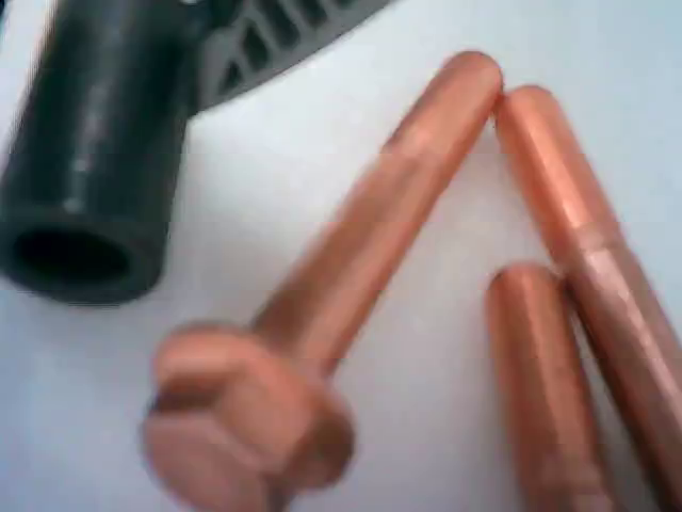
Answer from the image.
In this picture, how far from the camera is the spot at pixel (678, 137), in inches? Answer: 5.0 in
